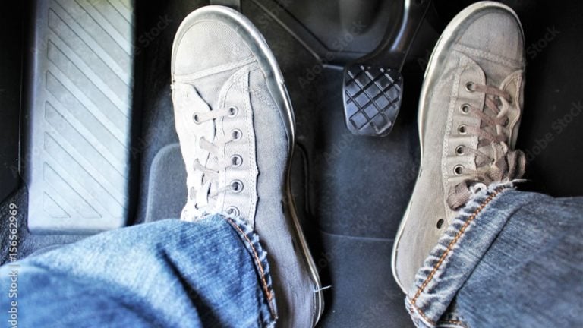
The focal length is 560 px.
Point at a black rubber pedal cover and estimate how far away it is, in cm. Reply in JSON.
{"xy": [371, 99], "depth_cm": 51.4}
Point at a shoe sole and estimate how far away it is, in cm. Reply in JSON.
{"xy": [282, 105], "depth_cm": 50.5}
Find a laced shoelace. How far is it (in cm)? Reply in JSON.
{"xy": [486, 137], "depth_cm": 48.8}
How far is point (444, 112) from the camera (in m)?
0.51
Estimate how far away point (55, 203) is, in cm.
55.2
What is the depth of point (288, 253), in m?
0.47
